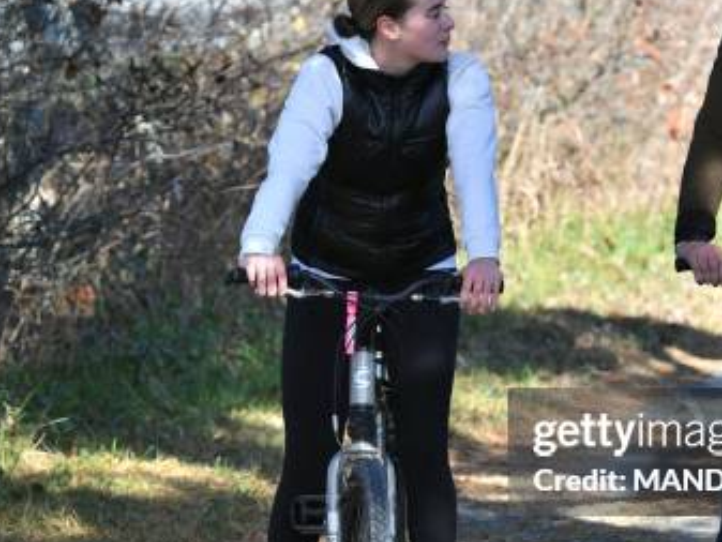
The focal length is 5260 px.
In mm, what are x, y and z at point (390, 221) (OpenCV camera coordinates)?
(74, -121, 12954)

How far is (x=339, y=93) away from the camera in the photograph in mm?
12832

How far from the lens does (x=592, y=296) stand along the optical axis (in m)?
29.3

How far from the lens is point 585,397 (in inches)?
950

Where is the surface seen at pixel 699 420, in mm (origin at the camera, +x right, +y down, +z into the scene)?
(1513, 670, 23472)

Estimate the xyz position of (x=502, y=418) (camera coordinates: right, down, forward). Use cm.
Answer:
(62, 65, 2309)

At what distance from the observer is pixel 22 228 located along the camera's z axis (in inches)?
871

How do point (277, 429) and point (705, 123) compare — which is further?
point (277, 429)

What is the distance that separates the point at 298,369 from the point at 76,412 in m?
8.39

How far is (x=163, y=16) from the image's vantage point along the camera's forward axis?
23748mm

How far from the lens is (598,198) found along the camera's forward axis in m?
33.3

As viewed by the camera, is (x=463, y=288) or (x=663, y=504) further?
(x=663, y=504)

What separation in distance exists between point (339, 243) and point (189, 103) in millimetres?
9961

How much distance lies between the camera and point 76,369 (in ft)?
75.7

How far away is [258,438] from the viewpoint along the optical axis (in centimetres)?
2142

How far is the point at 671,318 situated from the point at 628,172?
5.44 m

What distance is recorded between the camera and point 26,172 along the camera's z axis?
70.2 ft

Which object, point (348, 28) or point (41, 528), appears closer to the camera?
point (348, 28)

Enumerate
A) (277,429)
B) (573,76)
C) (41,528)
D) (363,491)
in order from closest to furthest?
(363,491) → (41,528) → (277,429) → (573,76)

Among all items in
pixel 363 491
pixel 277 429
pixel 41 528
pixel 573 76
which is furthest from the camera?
pixel 573 76

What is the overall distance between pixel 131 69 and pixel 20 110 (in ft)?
1.89

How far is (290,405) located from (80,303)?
1051cm

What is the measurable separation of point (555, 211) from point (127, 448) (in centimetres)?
1249
